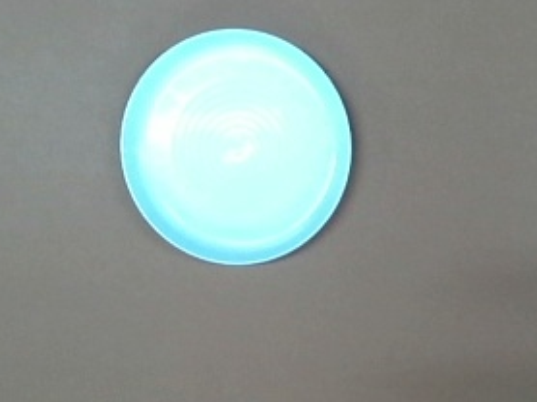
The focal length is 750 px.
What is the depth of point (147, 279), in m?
0.631
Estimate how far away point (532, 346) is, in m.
0.633
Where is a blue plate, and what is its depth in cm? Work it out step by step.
Position in the image: (234, 128)
Endpoints: (235, 29), (235, 263)
Size in pixels = 263 - 29 = 234 px
Physical size: about 18.4 cm
Distance = focal length * physical size / size in pixels = 750 * 18.4 / 234 = 59.0 cm
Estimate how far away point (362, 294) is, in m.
0.629
